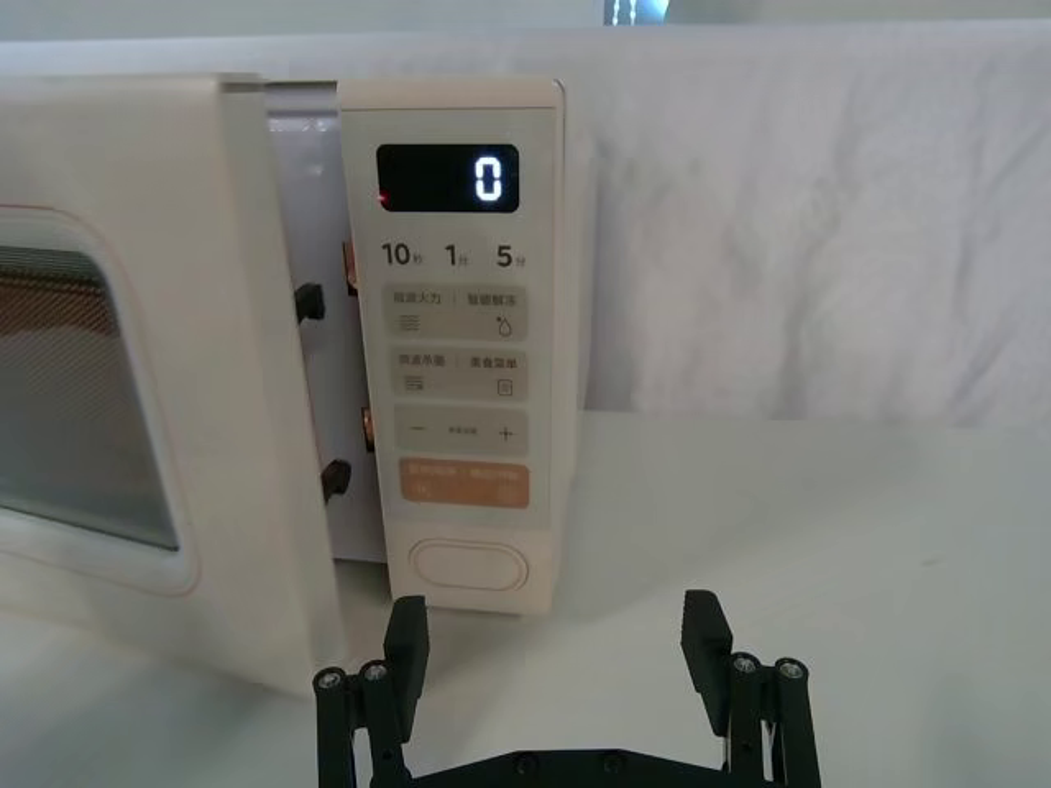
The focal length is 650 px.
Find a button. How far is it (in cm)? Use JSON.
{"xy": [470, 565], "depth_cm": 30.8}
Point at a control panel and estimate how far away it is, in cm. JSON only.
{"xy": [470, 327], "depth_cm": 25.8}
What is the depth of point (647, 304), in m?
0.609
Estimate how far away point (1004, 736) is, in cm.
27.6
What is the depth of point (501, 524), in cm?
29.6
